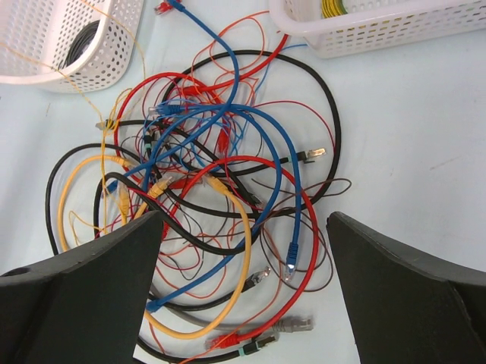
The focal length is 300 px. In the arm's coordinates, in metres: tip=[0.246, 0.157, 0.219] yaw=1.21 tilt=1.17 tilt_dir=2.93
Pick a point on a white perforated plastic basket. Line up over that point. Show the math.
White perforated plastic basket: pixel (375, 24)
Going straight down, the gripper lands at: (306, 240)
Offset right in the picture ≈ 0.089 m
Offset up in the picture ≈ 0.196 m
Picture right, in the arm's axes = (cos(yaw), sin(yaw)) = (cos(1.21), sin(1.21)) = (0.353, 0.936)
Picture up, in the arm's axes = (-sin(yaw), cos(yaw)) = (-0.936, 0.353)
Move = offset right * picture right + offset up * picture up = 0.089 * (0.353, 0.936) + 0.196 * (-0.936, 0.353) = (-0.152, 0.152) m
New position = tip + move = (0.246, 0.157) + (-0.152, 0.152) = (0.094, 0.309) m
Distance to move = sqrt((-0.152)^2 + 0.152^2) = 0.215 m
Lined up already (within 0.02 m)? 0.215 >= 0.02, so no
